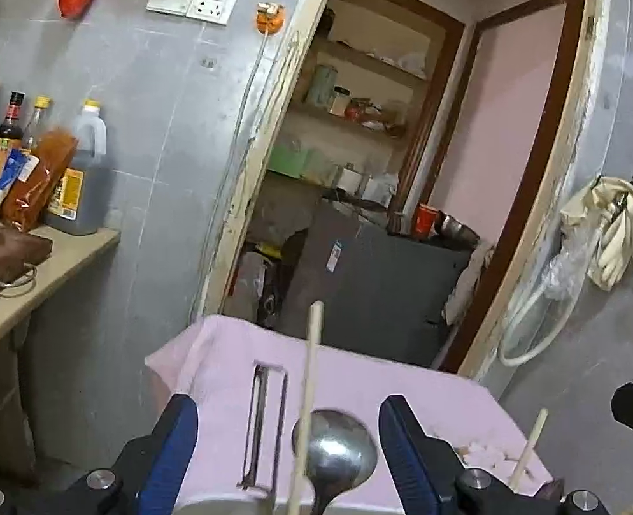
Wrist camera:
**Question:** Camera-to-steel ladle at pixel [335, 451] range?
**Answer:** 16.4cm

**Question:** Compute the depth of the pink tablecloth at pixel [422, 401] in camera coordinates.
**Answer:** 52.6cm

**Question:** Compute the norm of the vector from point [413, 245] to the pink tablecloth at pixel [422, 401].
**Answer:** 78.9cm

**Question:** depth of point [481, 394]
**Answer:** 59.9cm

**Question:** Depth estimate for the peeler at pixel [263, 425], please.
**Answer:** 36.2cm

